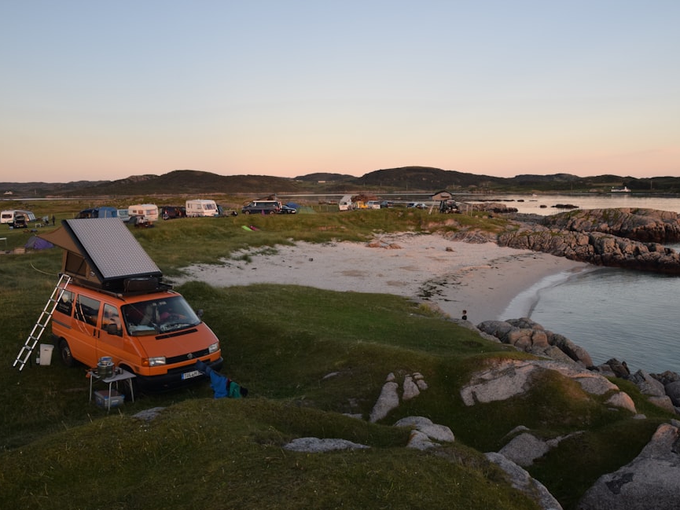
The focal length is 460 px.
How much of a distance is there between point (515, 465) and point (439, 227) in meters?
68.2

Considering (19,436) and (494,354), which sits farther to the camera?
(494,354)

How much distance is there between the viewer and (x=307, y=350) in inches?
663

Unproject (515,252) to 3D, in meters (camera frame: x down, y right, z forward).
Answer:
(-0.30, 22.90, 60.26)

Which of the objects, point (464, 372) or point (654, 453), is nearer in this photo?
point (654, 453)

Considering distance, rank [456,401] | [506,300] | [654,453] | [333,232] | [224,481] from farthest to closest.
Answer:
[333,232], [506,300], [456,401], [654,453], [224,481]

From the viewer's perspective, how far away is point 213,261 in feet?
126

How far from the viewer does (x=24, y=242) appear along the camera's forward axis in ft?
134

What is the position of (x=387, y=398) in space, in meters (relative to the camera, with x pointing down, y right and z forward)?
(4.07, 1.34, 13.11)

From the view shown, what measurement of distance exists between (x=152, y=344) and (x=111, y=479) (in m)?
5.96

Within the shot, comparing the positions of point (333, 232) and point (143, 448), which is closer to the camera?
point (143, 448)

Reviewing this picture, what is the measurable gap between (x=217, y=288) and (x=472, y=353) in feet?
47.9

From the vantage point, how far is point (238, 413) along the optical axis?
32.5 feet

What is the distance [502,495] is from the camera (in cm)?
692

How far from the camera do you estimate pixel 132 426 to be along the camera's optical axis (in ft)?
28.8

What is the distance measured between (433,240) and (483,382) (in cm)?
5406

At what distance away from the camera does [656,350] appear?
26.2m

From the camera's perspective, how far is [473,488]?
6.86 m

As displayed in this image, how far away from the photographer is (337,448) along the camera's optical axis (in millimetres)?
8225

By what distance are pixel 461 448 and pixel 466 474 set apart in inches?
48.7

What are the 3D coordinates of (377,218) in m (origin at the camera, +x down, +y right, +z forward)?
(-6.07, 6.24, 76.41)

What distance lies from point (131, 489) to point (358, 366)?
28.6ft

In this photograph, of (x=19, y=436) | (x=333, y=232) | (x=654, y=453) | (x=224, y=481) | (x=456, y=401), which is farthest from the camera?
(x=333, y=232)
